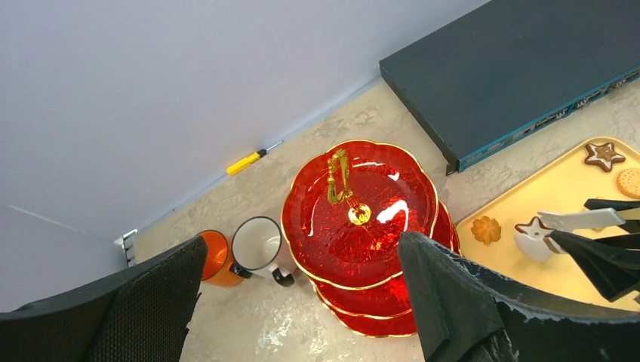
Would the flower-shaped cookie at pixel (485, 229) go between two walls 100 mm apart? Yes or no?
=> yes
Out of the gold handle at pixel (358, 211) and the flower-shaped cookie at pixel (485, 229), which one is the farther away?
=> the flower-shaped cookie
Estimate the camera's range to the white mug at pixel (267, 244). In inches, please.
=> around 22.5 in
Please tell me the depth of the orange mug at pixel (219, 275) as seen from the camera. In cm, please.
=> around 52.9 cm
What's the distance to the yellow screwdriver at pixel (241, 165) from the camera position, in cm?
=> around 71.7 cm
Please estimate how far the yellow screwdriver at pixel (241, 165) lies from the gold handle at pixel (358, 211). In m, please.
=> around 0.444 m
